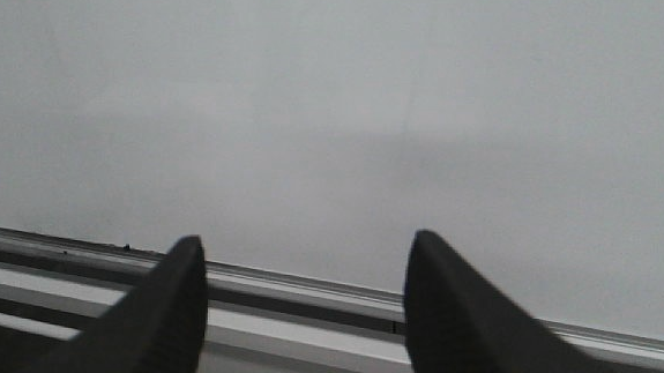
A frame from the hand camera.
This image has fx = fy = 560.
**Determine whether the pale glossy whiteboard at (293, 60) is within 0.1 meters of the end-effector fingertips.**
No

